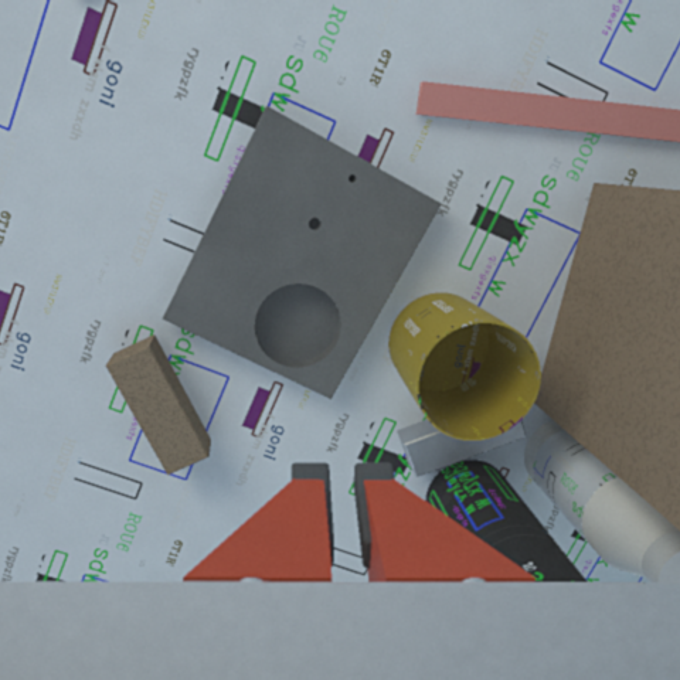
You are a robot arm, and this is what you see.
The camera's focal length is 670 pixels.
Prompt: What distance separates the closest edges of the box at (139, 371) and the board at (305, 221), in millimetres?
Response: 13 millimeters

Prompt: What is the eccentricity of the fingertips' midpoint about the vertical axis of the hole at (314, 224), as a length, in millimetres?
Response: 37 millimeters

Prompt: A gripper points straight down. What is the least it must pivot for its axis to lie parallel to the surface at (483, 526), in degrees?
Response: 0 degrees

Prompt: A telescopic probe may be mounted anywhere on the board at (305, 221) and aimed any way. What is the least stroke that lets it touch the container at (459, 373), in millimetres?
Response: 13 millimeters

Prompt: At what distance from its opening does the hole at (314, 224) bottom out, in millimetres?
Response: 5 millimeters

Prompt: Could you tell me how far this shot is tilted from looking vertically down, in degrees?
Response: 18 degrees

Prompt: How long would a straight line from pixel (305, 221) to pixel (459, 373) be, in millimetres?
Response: 129 millimeters

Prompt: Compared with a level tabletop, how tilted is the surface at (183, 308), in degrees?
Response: 0 degrees

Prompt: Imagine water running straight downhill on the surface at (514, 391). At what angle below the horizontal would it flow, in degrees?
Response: 89 degrees

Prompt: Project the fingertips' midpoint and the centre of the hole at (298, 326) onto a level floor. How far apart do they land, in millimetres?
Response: 24 millimeters

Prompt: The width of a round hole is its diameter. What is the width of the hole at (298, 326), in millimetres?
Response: 48 millimeters

